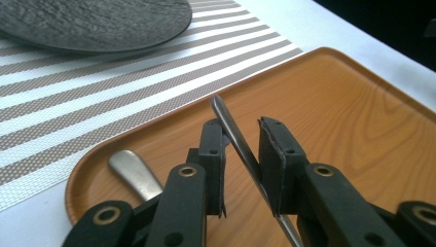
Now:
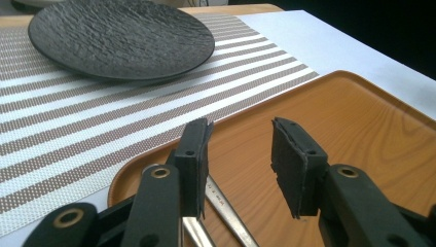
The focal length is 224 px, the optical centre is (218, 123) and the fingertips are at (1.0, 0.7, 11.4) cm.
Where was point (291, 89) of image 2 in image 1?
[275, 66]
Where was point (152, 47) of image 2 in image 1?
[119, 16]
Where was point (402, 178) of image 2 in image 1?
[385, 157]
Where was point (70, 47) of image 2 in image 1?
[12, 11]
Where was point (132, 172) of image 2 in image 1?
[96, 161]
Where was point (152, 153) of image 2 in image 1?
[121, 138]
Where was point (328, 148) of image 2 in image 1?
[314, 128]
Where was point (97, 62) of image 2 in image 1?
[49, 30]
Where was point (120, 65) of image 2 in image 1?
[79, 35]
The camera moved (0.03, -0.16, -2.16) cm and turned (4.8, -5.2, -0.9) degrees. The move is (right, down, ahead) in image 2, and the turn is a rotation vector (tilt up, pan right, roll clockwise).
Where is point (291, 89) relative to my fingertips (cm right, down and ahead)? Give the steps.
In image 1: (275, 66)
Lens distortion: small
With the camera's turn undone = (275, 66) rotated by (-4.8, 5.2, 0.9) degrees = (297, 85)
Disparity in x = 297 - 291 = 6 px, too small to triangulate
Depth ~ 30.1 cm
Right of the camera = (x - centre x) * depth / focal length = (291 - 218) * 30.1 / 224 = 9.8 cm
Down from the camera = (y - centre y) * depth / focal length = (89 - 123) * 30.1 / 224 = -4.6 cm
From the fingertips = (right, down, depth) - fingertips = (9.8, -4.6, 30.1) - (1.0, 0.7, 11.4) = (8.8, -5.3, 18.7) cm
Is that point where the fingertips would close? no
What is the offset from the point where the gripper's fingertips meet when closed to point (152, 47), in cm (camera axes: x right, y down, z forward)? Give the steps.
In image 1: (119, 16)
Lens distortion: small
With the camera's turn undone = (119, 16) rotated by (-4.8, 5.2, 0.9) degrees = (147, 40)
Disparity in y = 40 - 47 = -7 px, too small to triangulate
Depth ~ 28.3 cm
Right of the camera = (x - centre x) * depth / focal length = (152 - 218) * 28.3 / 224 = -8.3 cm
Down from the camera = (y - centre y) * depth / focal length = (47 - 123) * 28.3 / 224 = -9.6 cm
From the fingertips = (right, down, depth) - fingertips = (-8.3, -9.6, 28.3) - (1.0, 0.7, 11.4) = (-9.3, -10.3, 16.9) cm
Is that point where the fingertips would close? no
